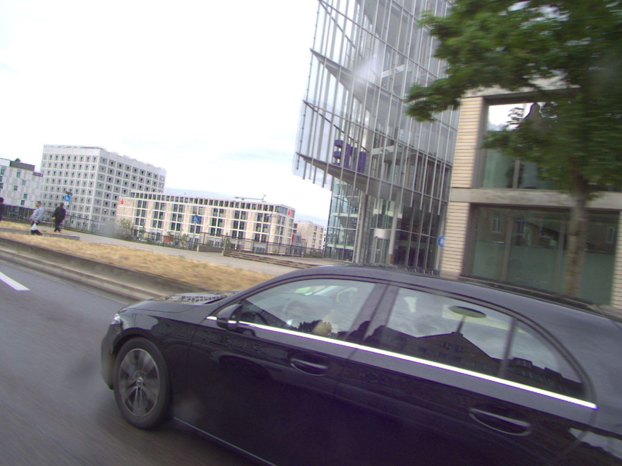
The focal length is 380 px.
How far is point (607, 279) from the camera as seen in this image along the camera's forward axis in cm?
1162

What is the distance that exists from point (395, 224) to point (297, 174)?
1165 cm

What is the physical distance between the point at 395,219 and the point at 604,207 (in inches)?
922

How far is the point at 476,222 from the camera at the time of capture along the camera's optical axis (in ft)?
44.6

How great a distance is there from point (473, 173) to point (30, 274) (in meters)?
13.2

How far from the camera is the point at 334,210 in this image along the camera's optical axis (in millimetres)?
45731

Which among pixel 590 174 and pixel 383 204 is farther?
pixel 383 204

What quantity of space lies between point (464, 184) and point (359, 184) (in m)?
20.1

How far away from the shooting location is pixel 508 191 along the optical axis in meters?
12.8

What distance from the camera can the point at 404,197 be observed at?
3629 cm

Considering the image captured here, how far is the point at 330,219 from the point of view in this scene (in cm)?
4887

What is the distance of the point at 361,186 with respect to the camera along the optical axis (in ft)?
113

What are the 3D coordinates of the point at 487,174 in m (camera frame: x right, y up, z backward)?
(6.49, 2.05, -14.08)

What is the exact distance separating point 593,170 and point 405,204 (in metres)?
28.8

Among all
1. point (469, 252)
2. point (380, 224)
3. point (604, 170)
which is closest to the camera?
point (604, 170)

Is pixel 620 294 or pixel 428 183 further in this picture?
pixel 428 183

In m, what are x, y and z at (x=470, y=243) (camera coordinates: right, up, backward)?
(5.66, -0.36, -13.53)

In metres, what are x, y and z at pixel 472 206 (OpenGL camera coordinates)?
(5.71, 0.91, -13.54)

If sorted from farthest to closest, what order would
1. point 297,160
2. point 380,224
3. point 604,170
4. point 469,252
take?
point 380,224 → point 297,160 → point 469,252 → point 604,170

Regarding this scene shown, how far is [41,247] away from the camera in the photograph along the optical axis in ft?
34.4

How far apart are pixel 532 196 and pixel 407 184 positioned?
24.3m

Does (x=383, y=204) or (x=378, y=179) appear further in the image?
(x=383, y=204)

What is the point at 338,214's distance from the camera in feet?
149
